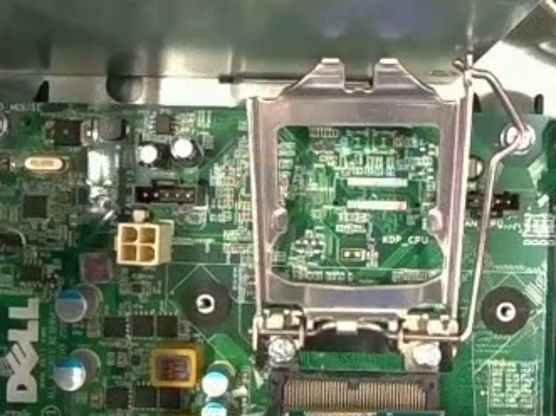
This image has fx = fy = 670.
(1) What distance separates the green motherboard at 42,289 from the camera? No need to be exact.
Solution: About 7in
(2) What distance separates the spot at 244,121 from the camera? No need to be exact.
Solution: About 7in
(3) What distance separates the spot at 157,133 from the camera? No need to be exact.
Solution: About 7in
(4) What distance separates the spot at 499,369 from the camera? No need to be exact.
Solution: About 6in
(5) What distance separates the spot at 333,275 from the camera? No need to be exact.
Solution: About 7in
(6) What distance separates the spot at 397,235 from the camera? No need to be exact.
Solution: About 7in
